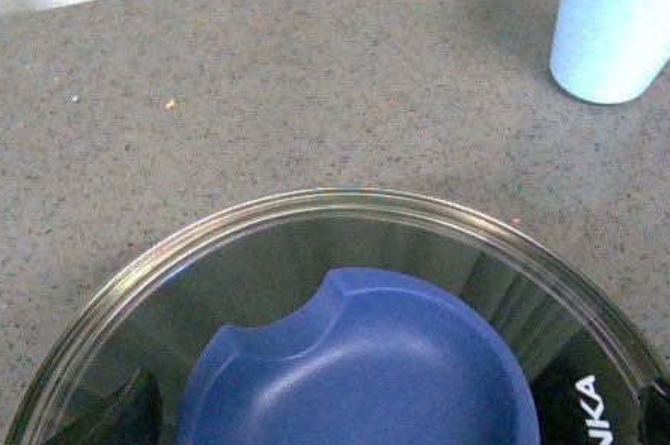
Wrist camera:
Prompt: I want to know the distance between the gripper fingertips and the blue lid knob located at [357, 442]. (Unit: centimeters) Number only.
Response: 1.0

